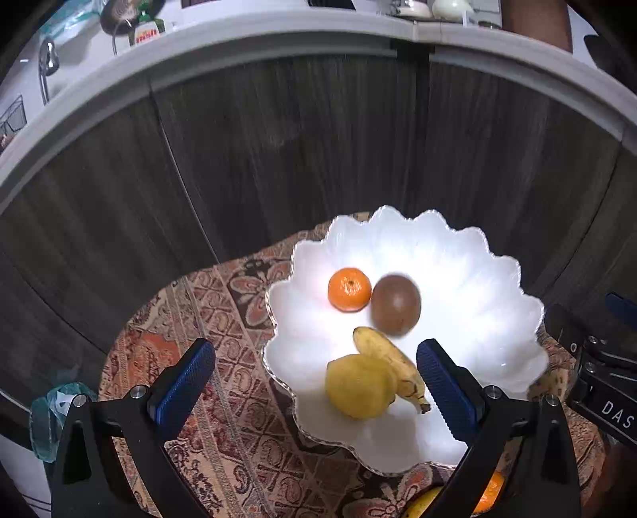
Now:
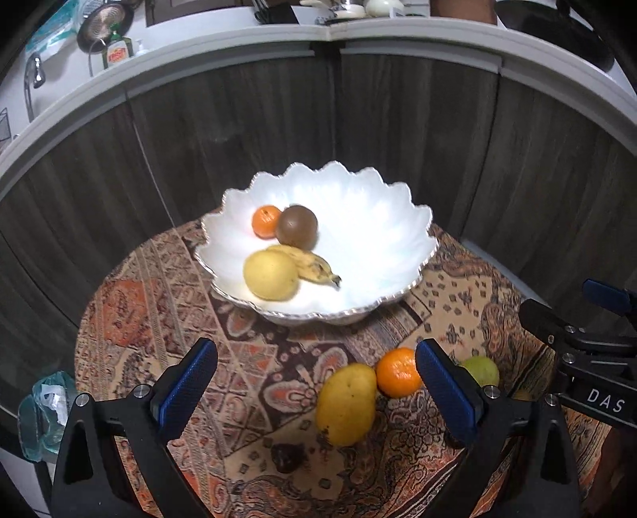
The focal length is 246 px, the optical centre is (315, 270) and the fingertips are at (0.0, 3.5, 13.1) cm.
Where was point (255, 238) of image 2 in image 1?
[332, 311]
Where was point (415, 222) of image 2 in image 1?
[524, 318]
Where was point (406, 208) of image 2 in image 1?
[513, 293]
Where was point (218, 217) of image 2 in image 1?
[287, 285]
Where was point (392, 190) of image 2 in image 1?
[499, 264]
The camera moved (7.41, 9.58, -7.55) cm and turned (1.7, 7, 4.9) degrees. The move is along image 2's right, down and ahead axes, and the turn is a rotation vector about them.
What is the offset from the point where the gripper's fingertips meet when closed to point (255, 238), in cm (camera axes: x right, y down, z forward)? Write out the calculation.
Same point in image 1: (332, 311)
Lens distortion: small
Corrected for the turn = (332, 311) rotated by (-1.7, -7, -4.9) degrees = (306, 318)
Disparity in y = 318 - 238 = 80 px
Pixels from centre = 318 - 270 = 48 px
Depth = (focal length * move down - pixels from centre * move ahead) / disparity = (246 * 9.58 - 48 * (-7.55)) / 80 = (2356.68 - (-362.4)) / 80 = 2719.08 / 80 = 34.0 cm
Right of the camera ≈ -8.6 cm
Down from the camera ≈ -4.4 cm
From the fingertips = (right, down, depth) - fingertips = (-8.6, -4.4, 34.0) - (0.0, 3.5, 13.1) = (-8.6, -7.9, 20.9) cm
Between the fingers? no
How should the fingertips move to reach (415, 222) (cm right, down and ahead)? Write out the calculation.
Same point in image 1: (524, 318)
Lens distortion: too large to triangulate
Estimated depth ≈ 28.5 cm
Right of the camera ≈ 12.5 cm
Down from the camera ≈ -6.0 cm
From the fingertips = (right, down, depth) - fingertips = (12.5, -6.0, 28.5) - (0.0, 3.5, 13.1) = (12.5, -9.5, 15.4) cm
Between the fingers? no
